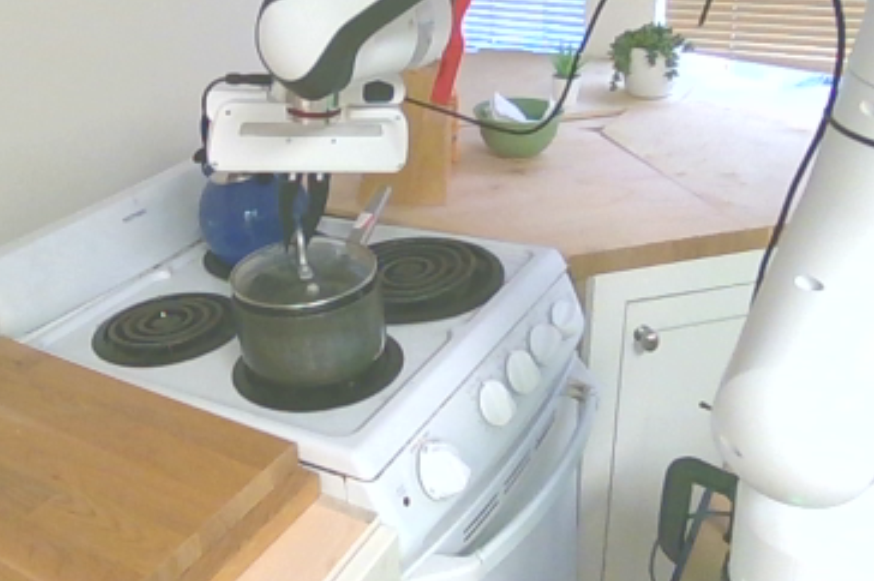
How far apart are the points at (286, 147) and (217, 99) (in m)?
0.082
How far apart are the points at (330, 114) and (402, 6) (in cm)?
24.2
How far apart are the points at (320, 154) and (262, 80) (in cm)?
9.3
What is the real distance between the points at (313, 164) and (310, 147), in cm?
1.8
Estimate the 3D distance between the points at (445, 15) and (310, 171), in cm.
22.7
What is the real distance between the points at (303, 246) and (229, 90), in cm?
18.8
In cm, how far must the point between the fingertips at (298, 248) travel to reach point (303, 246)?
1.4
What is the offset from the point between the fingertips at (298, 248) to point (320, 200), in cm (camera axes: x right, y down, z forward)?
2.2, -4.9, -3.8
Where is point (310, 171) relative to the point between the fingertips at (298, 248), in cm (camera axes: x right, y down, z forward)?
1.3, -7.8, -5.5
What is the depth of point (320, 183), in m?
0.978
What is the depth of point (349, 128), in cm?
94.7
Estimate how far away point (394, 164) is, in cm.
96.9
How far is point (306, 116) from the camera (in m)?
0.918
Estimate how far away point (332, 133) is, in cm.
94.7
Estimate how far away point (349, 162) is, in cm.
96.2
